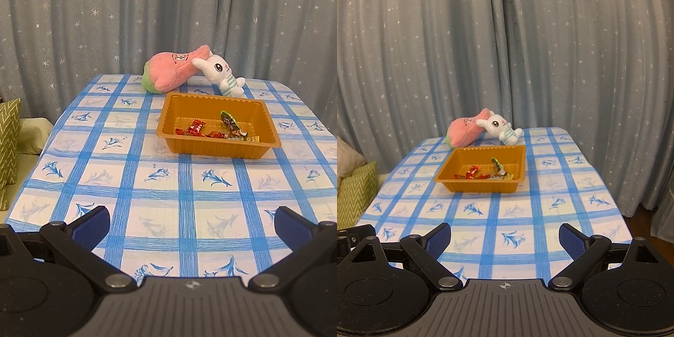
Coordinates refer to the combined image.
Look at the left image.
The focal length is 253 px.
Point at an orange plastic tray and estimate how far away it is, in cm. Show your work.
Pixel: (170, 109)
Endpoints: (158, 121), (276, 130)
Span in pixels = sqrt((276 - 158)^2 + (130 - 121)^2) = 118 px
Physical span: about 27.3 cm
Distance = focal length * physical span / span in pixels = 253 * 27.3 / 118 = 58.5 cm
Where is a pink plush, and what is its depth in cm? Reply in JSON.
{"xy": [170, 71], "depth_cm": 77.1}
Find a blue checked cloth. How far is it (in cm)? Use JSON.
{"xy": [165, 196], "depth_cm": 46.7}
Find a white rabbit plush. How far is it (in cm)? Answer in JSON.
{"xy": [220, 71], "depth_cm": 77.1}
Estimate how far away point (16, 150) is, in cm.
100.7
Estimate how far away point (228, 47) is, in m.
0.992
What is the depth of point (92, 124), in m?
0.653
